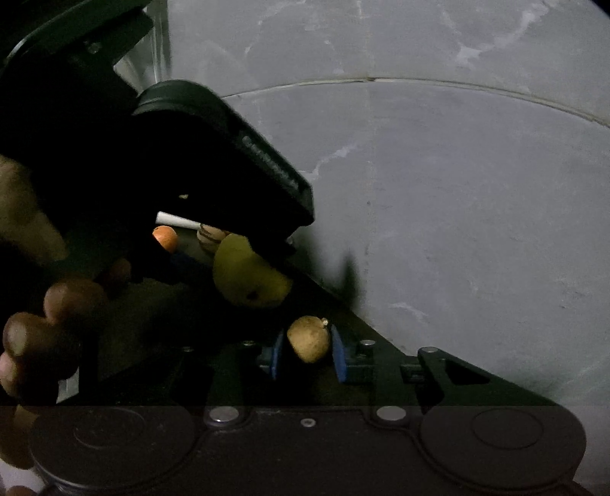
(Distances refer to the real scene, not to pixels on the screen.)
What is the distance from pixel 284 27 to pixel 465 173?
0.136 meters

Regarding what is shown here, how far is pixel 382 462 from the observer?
0.040 m

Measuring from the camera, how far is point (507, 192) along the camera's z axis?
0.079 meters

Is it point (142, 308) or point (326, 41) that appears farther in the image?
point (142, 308)

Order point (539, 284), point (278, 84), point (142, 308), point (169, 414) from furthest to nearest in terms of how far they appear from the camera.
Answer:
point (142, 308) → point (278, 84) → point (539, 284) → point (169, 414)

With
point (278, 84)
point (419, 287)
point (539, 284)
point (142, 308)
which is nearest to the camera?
point (539, 284)

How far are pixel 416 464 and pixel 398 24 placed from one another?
0.449ft

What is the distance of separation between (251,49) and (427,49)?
146 mm

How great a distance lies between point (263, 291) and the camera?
0.171m

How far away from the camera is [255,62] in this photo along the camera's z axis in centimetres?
16.7

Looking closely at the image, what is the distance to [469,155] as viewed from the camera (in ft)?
0.283

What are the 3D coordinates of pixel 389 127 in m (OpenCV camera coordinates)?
(0.035, -0.059, 0.111)

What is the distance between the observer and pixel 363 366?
0.093 m

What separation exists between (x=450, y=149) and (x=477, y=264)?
0.047 m

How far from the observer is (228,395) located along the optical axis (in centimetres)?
6.4

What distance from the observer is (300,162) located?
178 mm

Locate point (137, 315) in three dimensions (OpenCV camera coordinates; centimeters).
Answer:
(-14.1, 4.4, 20.3)

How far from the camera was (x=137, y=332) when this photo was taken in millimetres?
188

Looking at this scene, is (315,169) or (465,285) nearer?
(465,285)

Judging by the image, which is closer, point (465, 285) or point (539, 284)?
point (539, 284)

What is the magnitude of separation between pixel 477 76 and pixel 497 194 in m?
0.042

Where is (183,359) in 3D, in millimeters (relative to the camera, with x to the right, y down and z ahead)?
(-39, 30, 79)

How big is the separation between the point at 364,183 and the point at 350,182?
0.011 metres
